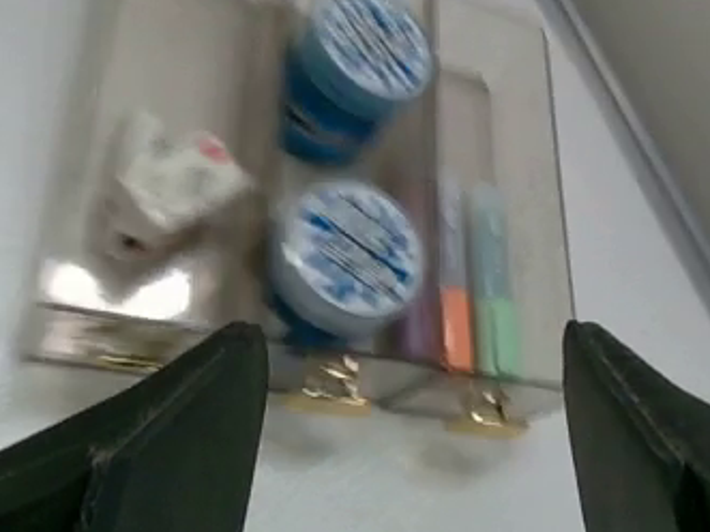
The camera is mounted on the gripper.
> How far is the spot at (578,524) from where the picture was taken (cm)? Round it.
45 centimetres.
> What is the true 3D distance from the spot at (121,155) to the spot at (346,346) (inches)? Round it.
6 inches.
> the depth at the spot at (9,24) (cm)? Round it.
41 centimetres.
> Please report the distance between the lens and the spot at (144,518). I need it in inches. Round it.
4 inches.
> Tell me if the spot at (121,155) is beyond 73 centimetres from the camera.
No.
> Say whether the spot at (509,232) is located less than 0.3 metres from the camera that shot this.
No.
